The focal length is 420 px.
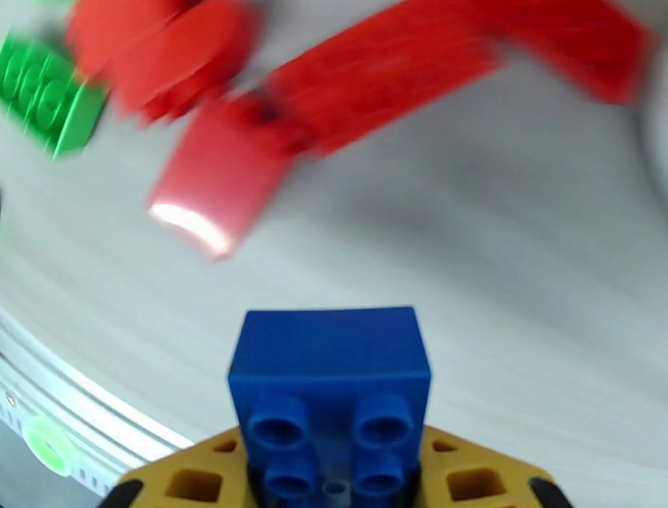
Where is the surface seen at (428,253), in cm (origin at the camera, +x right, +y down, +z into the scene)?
(3.4, 0.0, 14.8)

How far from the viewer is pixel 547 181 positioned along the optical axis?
0.134 meters

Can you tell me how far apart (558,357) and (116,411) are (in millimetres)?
228

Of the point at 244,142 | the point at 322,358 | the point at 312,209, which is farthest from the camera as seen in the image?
the point at 312,209

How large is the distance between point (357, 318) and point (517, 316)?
10.7 cm

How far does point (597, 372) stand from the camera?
6.16 inches

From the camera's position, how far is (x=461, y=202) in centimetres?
14.1

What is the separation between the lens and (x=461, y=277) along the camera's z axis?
5.88 inches

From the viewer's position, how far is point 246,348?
0.210 feet

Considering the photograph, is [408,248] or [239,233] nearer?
[239,233]

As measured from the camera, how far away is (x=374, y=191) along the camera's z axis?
14.3cm

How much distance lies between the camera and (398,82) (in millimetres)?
113

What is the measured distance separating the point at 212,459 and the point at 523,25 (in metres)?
0.139

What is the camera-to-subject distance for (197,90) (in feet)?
0.379

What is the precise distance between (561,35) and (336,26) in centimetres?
7.5

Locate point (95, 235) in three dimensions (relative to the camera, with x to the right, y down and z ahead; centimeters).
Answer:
(-10.6, -0.7, 16.3)

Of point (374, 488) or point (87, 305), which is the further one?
point (87, 305)

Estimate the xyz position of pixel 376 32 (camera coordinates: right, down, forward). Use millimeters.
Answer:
(12, -64, 109)

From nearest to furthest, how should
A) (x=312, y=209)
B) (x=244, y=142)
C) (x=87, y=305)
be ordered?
(x=244, y=142), (x=312, y=209), (x=87, y=305)

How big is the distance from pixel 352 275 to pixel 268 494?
0.094m

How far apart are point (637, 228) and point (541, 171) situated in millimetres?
54

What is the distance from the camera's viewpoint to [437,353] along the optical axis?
6.32 inches
